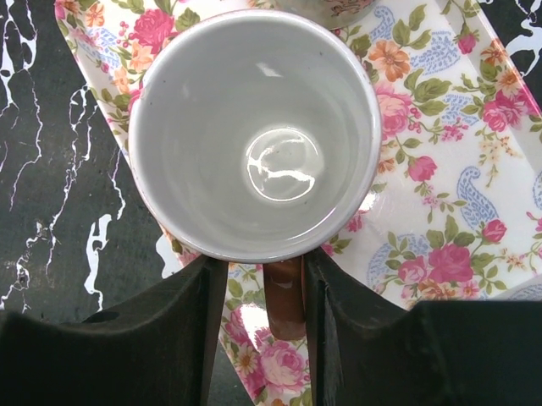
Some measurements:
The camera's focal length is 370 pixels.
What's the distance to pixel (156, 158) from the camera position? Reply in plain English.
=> Roughly 127 mm from the viewpoint.
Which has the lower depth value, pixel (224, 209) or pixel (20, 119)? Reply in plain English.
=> Pixel (224, 209), I think.
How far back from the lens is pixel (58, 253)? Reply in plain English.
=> Roughly 240 mm.
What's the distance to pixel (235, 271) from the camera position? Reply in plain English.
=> 223 mm from the camera.
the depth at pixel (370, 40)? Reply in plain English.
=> I'd say 213 mm.
